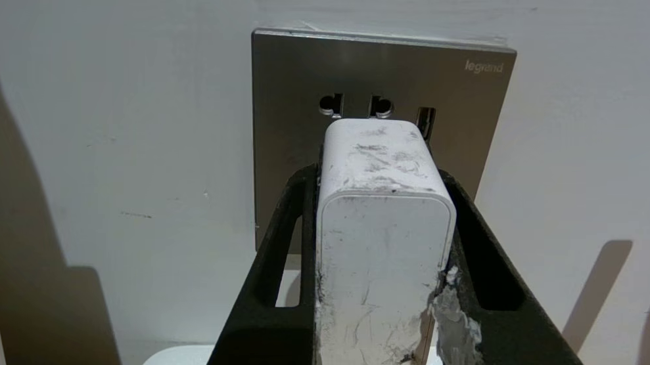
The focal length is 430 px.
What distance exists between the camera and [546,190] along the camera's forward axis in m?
0.174

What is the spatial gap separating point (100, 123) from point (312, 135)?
0.249 feet

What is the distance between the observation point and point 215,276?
0.192m

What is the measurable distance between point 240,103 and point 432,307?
94mm

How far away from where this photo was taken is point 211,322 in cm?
20.8

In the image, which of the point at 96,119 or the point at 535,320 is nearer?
the point at 535,320

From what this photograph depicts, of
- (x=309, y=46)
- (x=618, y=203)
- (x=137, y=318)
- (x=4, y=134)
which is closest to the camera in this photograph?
(x=309, y=46)

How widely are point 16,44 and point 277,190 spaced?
0.317 ft

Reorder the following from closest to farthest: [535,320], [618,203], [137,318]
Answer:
[535,320], [618,203], [137,318]

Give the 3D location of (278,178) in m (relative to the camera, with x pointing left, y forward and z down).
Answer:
(0.017, 0.159, -0.001)

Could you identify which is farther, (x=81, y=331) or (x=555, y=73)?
(x=81, y=331)

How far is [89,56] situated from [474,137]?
0.134m

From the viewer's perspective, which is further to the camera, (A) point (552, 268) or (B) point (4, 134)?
(A) point (552, 268)

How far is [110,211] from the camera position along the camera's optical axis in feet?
0.569

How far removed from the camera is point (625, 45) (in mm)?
145

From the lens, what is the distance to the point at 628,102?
155 millimetres

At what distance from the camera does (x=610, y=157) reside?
0.167m

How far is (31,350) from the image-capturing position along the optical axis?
0.700 feet

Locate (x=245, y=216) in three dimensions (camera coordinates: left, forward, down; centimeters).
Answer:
(3.2, 17.6, 1.4)

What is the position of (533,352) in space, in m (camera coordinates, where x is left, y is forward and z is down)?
(-0.036, 0.071, 0.029)

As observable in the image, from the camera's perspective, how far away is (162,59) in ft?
0.473

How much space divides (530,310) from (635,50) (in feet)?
0.392

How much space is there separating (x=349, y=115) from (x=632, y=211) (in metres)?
0.133
